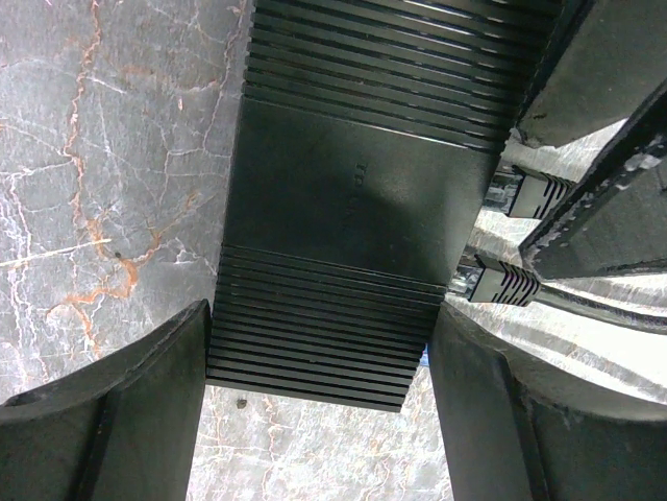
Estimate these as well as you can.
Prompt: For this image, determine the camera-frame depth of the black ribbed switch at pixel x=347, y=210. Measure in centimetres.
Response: 11.7

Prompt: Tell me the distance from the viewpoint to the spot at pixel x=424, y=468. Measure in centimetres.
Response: 20.6

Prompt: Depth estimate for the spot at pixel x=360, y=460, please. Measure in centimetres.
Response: 20.3

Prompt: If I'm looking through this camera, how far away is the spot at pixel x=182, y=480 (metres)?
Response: 0.113

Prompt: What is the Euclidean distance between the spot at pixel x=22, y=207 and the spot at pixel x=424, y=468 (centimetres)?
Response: 19.2

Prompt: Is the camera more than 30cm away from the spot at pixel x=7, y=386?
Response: no

